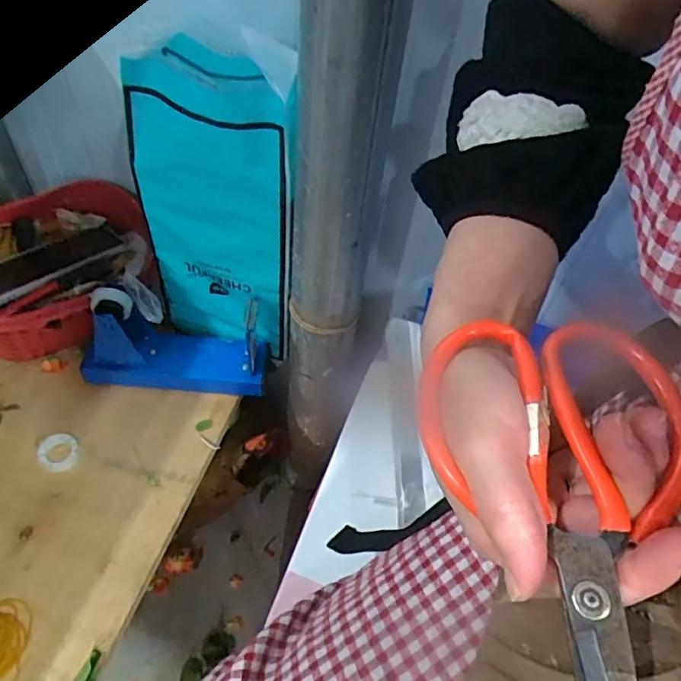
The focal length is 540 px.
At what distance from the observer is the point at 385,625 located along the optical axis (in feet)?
1.025

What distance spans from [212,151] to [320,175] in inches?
3.52

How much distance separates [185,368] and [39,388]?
166 millimetres

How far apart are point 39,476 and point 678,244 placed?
0.581 meters

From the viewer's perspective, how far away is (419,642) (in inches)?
11.79

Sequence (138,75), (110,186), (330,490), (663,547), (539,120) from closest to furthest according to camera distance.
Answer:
(663,547), (539,120), (138,75), (330,490), (110,186)

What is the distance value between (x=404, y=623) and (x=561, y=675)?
119 millimetres

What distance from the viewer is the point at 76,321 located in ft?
1.920

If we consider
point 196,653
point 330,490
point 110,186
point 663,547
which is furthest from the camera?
point 196,653

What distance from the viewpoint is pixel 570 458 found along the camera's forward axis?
24.2cm

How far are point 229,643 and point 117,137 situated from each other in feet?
2.250

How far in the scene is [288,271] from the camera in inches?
21.59

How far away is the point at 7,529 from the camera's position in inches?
20.23

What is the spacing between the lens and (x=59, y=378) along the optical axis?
0.620 m

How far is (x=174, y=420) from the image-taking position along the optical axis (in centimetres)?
60.5

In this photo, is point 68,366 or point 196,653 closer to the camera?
point 68,366

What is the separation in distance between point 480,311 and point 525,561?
118 millimetres

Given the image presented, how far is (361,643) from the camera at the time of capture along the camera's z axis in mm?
310

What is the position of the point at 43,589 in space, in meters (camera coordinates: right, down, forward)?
(-0.267, 0.225, 0.485)

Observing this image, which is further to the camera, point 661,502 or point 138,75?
point 138,75

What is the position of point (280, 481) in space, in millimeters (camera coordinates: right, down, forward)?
(-98, 231, 881)

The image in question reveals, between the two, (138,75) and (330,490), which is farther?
(330,490)

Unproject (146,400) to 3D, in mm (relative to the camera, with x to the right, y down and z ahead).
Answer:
(-221, 68, 614)
